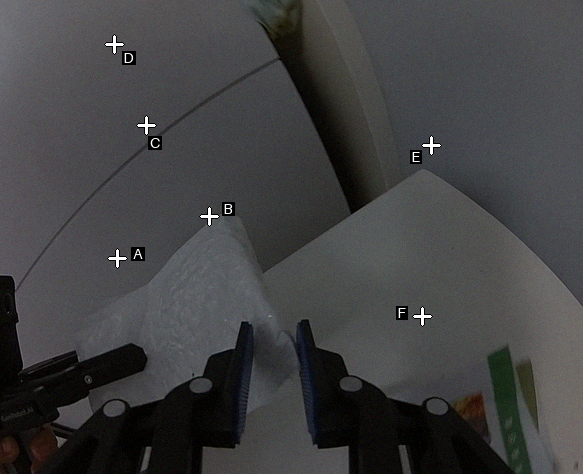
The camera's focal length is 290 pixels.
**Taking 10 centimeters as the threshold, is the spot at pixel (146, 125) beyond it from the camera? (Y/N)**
Y

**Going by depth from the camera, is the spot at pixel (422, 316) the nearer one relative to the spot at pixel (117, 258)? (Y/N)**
Y

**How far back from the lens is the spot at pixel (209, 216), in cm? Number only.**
37.3

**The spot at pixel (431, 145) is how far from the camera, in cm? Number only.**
28.3

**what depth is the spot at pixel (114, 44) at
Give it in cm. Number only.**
20.8

